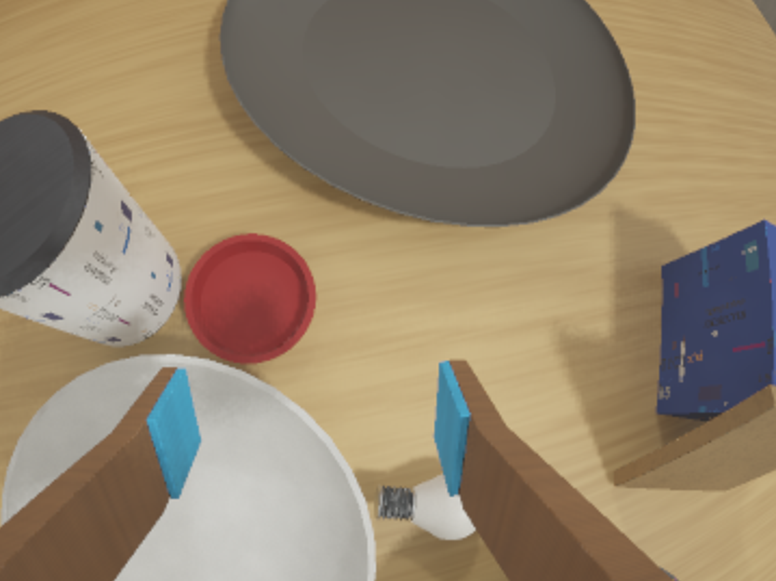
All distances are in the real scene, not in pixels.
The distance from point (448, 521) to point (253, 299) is 5.6 inches.
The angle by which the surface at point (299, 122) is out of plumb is 66 deg.
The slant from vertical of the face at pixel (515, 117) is 90 deg.
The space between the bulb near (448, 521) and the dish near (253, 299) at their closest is 3.0 inches.
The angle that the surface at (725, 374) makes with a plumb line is 0 deg.
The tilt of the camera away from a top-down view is 17 deg.
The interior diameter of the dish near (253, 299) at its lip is 2.3 inches.
